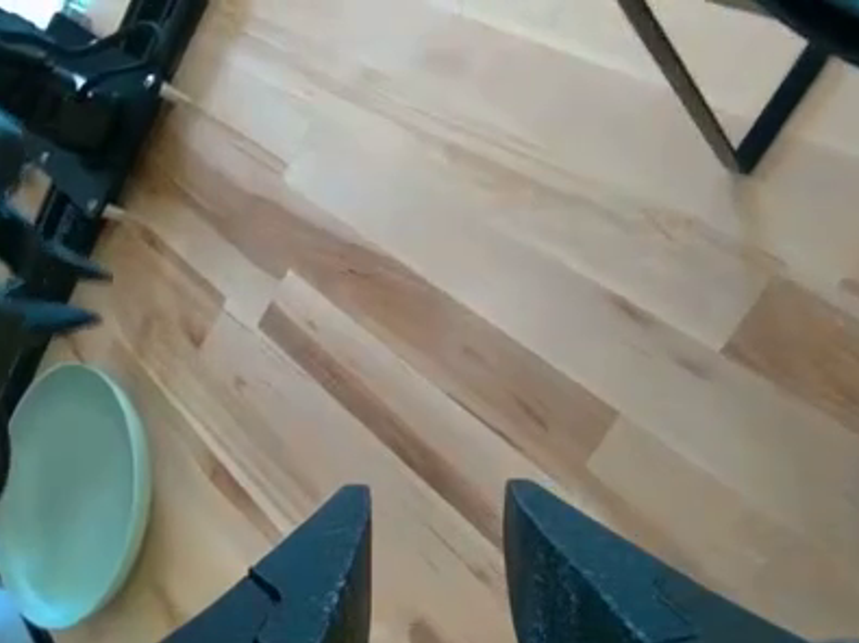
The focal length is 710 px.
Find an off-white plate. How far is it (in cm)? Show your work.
Position in the image: (68, 520)
Opposite edges: (47, 626), (99, 370)
Size in the image = √((99 - 47)² + (626 - 370)²) = 261 px
Physical size ≈ 20.2 cm
Distance from the camera = focal length × physical size / size in the image = 710 × 20.2 / 261 = 55.0 cm
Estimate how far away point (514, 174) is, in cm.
37.0
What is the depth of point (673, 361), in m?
0.310
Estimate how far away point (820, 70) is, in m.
0.289
